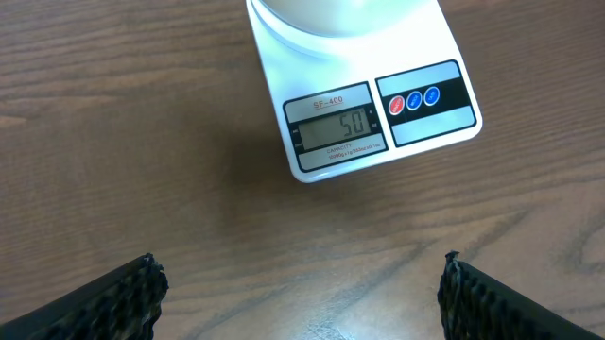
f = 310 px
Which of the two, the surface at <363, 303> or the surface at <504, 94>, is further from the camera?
the surface at <504, 94>
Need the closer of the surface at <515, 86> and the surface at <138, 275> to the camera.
the surface at <138, 275>
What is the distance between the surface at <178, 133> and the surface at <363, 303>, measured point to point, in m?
~0.190 m
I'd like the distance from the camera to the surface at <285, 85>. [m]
~0.230 m
